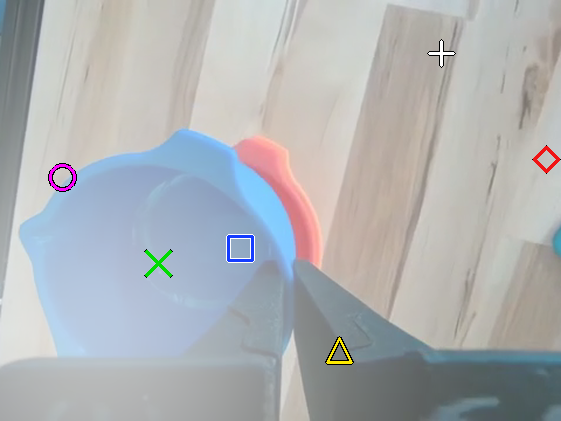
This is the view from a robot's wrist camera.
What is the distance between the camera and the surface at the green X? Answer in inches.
about 5.3 inches
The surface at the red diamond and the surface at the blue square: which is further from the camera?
the surface at the red diamond
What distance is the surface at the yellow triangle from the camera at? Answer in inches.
about 2.4 inches
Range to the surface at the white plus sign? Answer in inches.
about 7.9 inches
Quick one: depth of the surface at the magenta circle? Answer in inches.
about 8.3 inches
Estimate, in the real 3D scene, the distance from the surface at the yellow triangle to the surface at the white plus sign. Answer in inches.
about 7.4 inches
